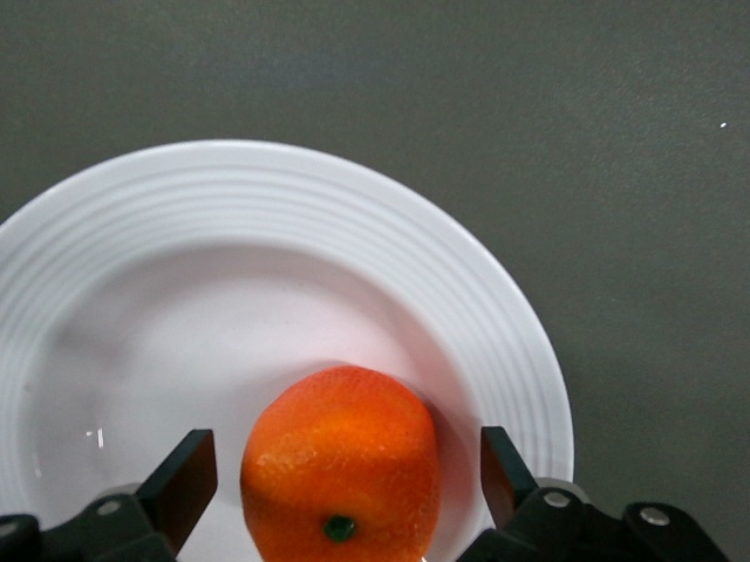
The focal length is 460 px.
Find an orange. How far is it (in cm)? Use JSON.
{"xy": [341, 463], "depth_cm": 13.1}
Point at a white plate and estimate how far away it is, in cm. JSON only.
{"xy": [294, 211], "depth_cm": 14.5}
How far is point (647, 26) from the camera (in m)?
0.153
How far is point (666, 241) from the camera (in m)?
0.167
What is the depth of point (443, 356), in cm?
15.7
